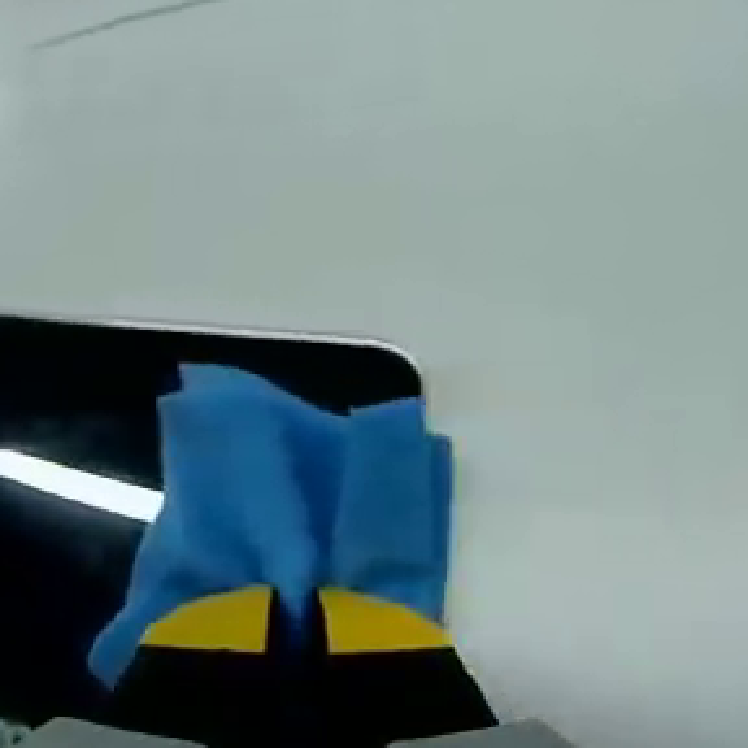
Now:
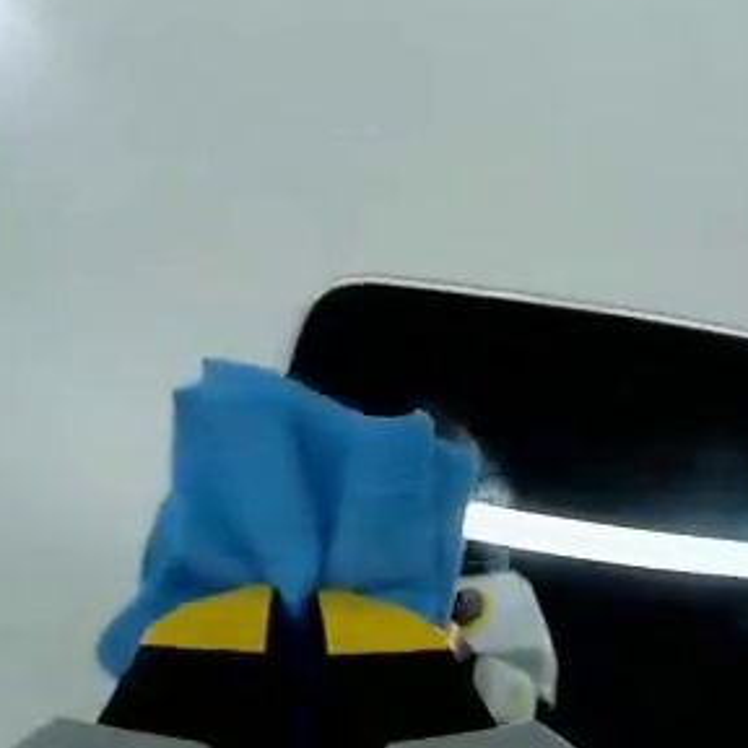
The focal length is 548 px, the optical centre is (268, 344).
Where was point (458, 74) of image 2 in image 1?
[83, 153]
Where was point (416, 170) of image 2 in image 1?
[20, 234]
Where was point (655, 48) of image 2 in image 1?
[253, 90]
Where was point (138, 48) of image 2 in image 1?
out of view
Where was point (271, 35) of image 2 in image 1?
[6, 134]
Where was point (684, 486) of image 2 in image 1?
[67, 437]
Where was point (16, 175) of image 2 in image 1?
out of view
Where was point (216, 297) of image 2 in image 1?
out of view
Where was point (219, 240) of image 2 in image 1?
out of view
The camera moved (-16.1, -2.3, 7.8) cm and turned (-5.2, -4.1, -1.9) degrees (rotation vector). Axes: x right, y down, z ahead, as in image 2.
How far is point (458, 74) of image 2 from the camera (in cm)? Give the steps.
Same point in image 1: (83, 153)
Lens distortion: too large to triangulate
Estimated depth ≈ 20.2 cm
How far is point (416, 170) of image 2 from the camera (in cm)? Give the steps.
Same point in image 1: (20, 234)
Lens distortion: too large to triangulate
Estimated depth ≈ 18.5 cm
